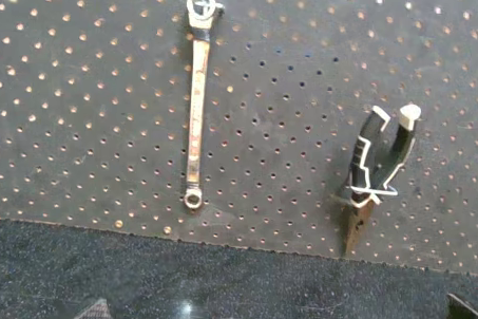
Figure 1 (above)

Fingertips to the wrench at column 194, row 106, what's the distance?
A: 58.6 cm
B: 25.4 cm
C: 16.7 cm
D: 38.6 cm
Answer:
B
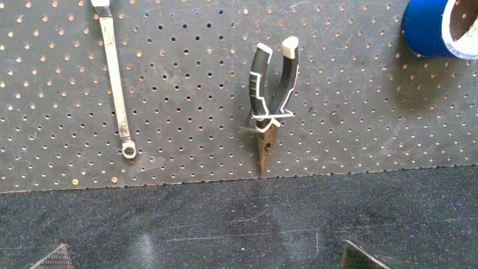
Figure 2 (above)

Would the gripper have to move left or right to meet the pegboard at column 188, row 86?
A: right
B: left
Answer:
B
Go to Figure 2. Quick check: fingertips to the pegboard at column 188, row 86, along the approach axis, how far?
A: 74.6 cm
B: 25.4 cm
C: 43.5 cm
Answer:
B
